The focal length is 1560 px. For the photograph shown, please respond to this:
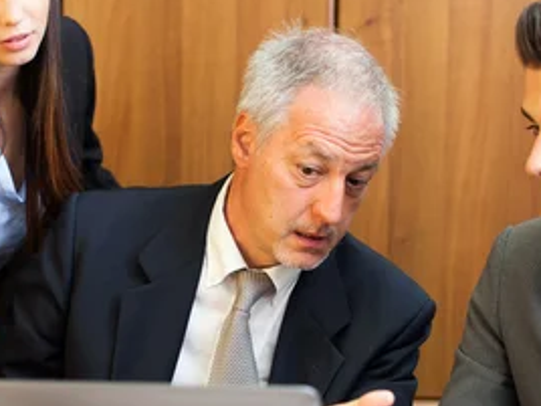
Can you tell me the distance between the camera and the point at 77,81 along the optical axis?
2.54 metres

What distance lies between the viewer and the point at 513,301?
207 cm

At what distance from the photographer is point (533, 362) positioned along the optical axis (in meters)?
2.02

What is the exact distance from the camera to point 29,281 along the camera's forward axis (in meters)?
2.25

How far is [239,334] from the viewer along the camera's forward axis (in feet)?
6.98

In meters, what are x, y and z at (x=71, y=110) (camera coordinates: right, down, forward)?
(-0.32, -0.15, 2.50)

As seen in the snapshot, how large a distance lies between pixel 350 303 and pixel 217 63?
831 mm

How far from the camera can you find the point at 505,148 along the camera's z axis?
2828mm

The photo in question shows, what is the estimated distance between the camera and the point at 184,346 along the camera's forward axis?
2.18m

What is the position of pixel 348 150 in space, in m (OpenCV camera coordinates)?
(0.11, -0.07, 2.12)

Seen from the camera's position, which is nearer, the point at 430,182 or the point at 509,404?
the point at 509,404

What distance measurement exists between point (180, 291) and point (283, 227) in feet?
0.58

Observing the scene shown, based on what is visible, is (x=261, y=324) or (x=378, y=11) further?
(x=378, y=11)

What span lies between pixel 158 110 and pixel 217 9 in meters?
0.21

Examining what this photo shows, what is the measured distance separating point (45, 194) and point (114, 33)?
557 mm

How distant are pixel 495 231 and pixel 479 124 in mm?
199

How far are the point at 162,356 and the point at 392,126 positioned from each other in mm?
454

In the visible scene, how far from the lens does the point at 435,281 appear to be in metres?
2.86

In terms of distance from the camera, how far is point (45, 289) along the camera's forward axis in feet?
7.29

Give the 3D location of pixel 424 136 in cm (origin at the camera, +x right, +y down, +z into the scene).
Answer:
(28, -12, 284)

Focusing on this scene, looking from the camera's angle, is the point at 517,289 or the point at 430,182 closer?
the point at 517,289
